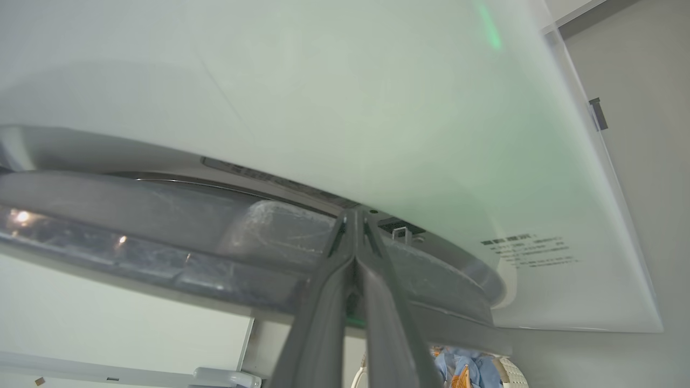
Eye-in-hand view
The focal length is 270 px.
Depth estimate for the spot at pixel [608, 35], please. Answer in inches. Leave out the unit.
23.8

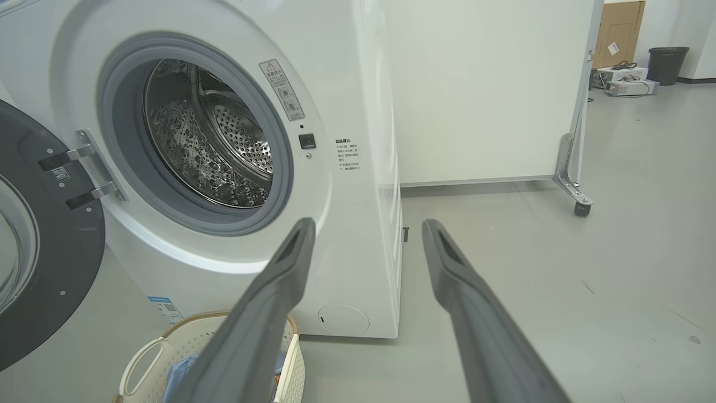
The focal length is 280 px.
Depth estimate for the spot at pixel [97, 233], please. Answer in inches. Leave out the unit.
18.1

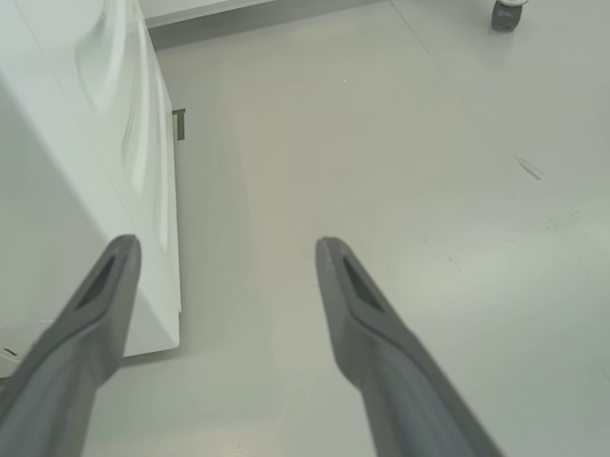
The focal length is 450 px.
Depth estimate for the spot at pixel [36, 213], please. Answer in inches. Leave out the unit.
9.9

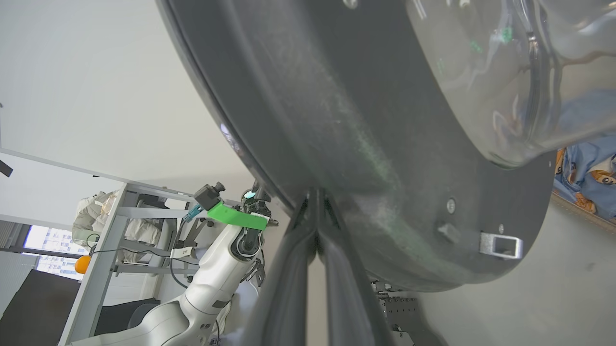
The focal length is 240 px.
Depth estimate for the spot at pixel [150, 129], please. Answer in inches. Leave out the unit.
36.7

